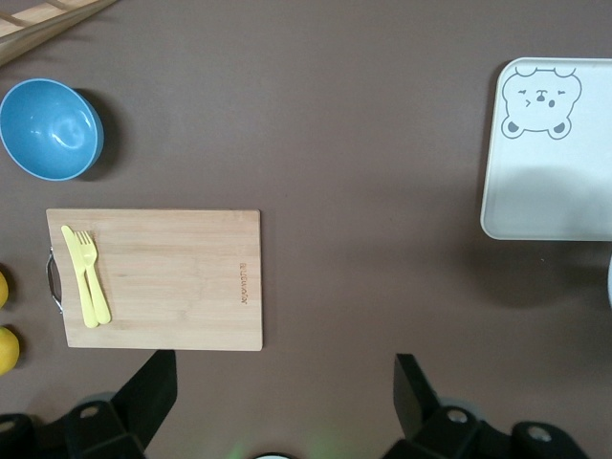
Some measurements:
Calculate the distance from point [286, 439] to point [20, 77]. Report lengths in millimeters.
Looks like 728 millimetres.
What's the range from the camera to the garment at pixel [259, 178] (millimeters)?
I can't spot any garment.
Locate the cutting board with one point.
[163, 277]
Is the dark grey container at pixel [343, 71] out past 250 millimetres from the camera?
I can't spot any dark grey container.
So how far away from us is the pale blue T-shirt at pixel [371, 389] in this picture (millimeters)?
There isn't a pale blue T-shirt in this view.
